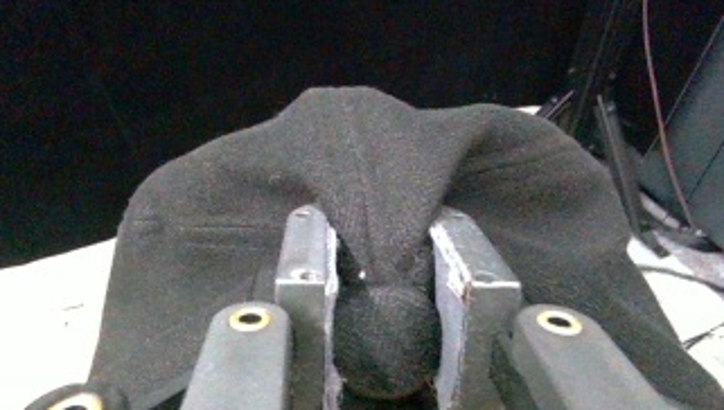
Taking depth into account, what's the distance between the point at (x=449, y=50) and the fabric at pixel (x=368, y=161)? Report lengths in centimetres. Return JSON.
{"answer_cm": 117.8}
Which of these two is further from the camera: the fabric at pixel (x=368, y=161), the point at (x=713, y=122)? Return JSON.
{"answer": "point at (x=713, y=122)"}
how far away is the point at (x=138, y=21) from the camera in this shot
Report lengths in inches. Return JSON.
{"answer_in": 34.1}
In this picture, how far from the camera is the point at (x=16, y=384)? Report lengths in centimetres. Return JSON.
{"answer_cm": 42.1}
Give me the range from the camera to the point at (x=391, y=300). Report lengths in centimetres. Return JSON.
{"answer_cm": 8.6}
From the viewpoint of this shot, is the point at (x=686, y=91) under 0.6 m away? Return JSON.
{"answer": false}
